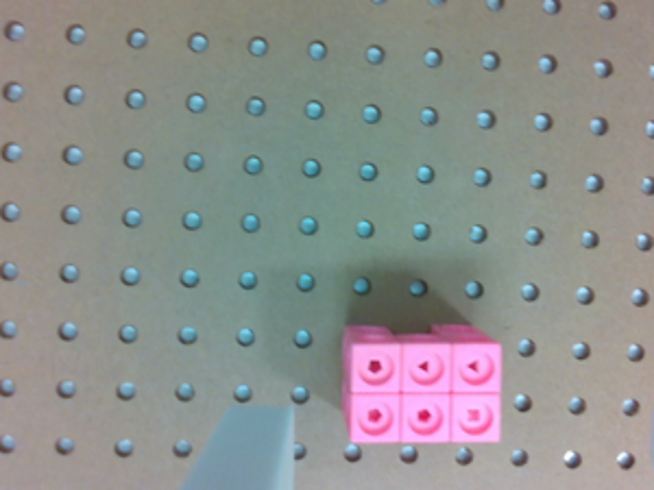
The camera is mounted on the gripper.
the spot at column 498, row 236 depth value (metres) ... 0.297
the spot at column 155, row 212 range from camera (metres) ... 0.289
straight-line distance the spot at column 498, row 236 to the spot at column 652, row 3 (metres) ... 0.123
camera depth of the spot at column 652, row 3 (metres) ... 0.297
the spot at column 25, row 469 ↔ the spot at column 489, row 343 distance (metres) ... 0.206
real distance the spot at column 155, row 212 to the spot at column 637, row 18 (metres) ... 0.227
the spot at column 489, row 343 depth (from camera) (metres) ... 0.263
